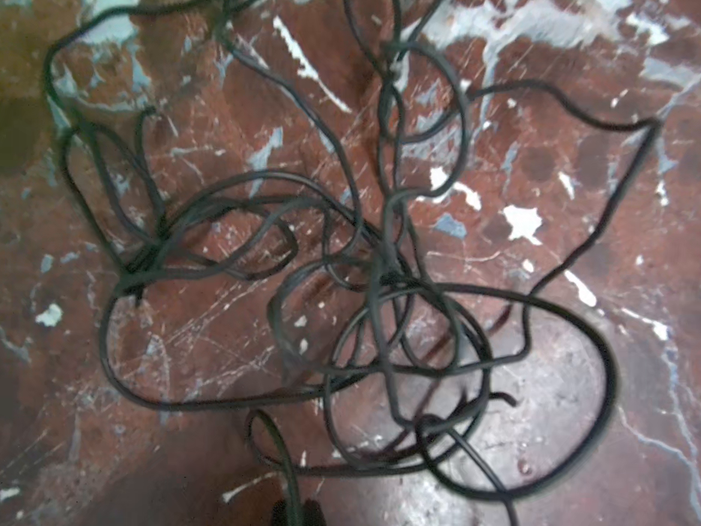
Query: Given 7 centimetres, is the point at (208,394) nearer the camera than that? True or false?
Result: false
Query: At what distance from the camera does the point at (213,495) appear? Roughly is fine.
Result: From where the picture was taken, the point at (213,495) is about 9 centimetres away.
Query: how far away is the point at (392,12) from the camera in this shot
Roughly is fine.
Result: The distance between the lens and the point at (392,12) is 12 centimetres.
Query: camera to the point at (653,359) distance pls
Roughly is fine.
Result: The point at (653,359) lies at roughly 12 centimetres from the camera.
Query: Work out how far the point at (350,211) is from the camera's viewpoint. Roughly is fine.
Result: Relative to the camera, the point at (350,211) sits at a depth of 11 centimetres.
Query: How far is the point at (82,126) from me, looking through this camera? Roughly is fine.
Result: Relative to the camera, the point at (82,126) sits at a depth of 10 centimetres.
Query: i need the depth for the point at (26,59)
Roughly is fine.
Result: The camera sees the point at (26,59) at a depth of 10 centimetres.
